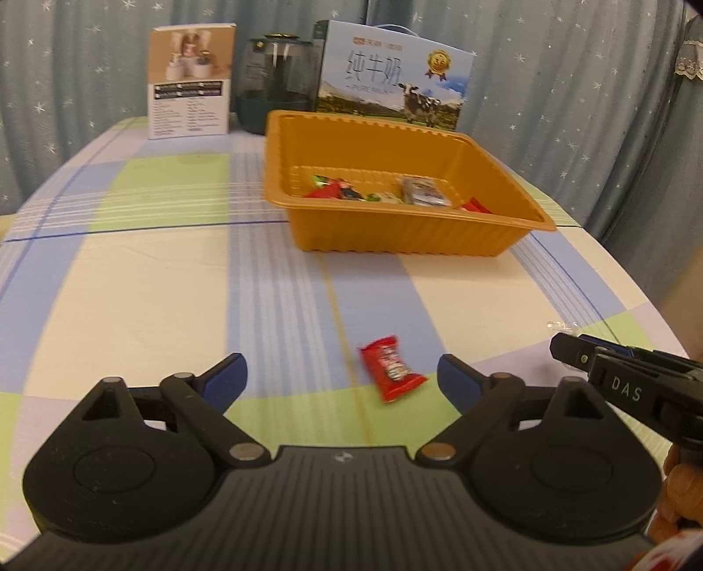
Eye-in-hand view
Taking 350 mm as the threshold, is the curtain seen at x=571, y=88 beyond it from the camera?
Yes

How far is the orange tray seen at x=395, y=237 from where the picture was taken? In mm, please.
269 mm

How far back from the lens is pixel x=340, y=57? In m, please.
0.430 m

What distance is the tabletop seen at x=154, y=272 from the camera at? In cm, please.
22.7 cm

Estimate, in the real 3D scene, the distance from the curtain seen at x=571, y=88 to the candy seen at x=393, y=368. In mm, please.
1146 mm

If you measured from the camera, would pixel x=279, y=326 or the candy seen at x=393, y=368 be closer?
The candy seen at x=393, y=368

